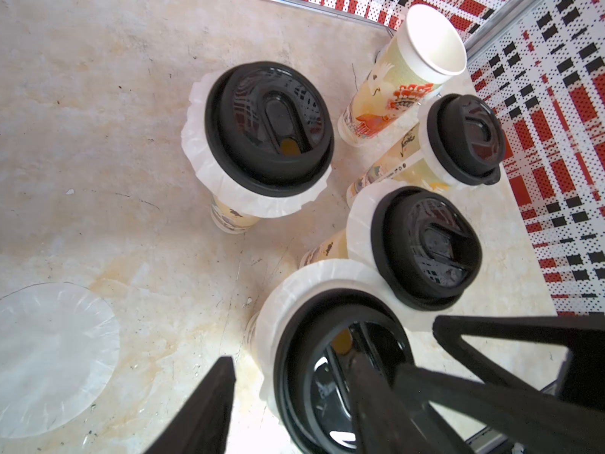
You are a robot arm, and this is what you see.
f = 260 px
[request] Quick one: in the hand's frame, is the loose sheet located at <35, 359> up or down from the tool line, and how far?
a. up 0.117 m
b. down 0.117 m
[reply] b
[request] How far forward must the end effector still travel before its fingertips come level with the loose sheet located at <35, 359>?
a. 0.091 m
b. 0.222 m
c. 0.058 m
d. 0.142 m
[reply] a
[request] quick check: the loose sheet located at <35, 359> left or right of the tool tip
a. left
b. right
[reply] a
